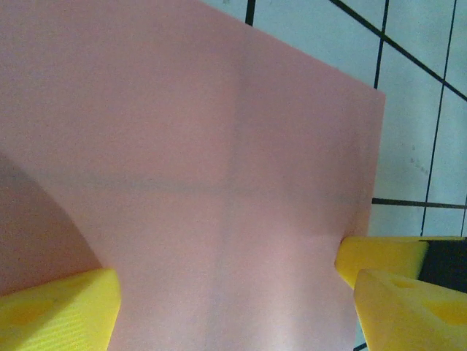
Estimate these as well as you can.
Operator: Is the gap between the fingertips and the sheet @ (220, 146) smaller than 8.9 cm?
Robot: yes
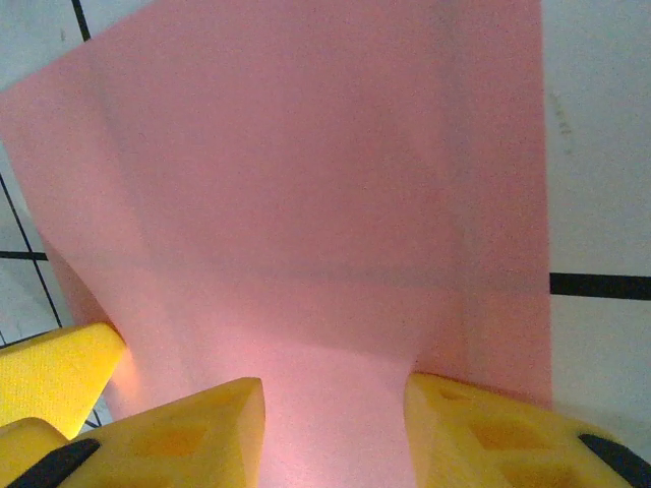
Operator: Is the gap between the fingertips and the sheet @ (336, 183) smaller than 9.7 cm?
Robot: yes
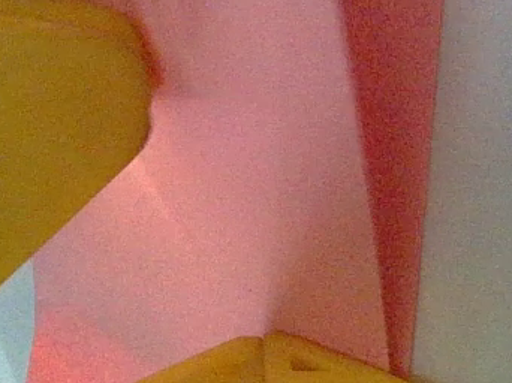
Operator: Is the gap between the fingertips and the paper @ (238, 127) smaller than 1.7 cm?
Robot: no
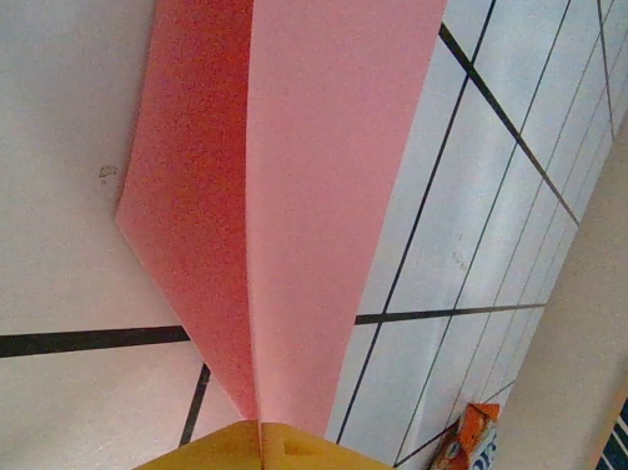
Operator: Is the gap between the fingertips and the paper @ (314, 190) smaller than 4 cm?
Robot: no
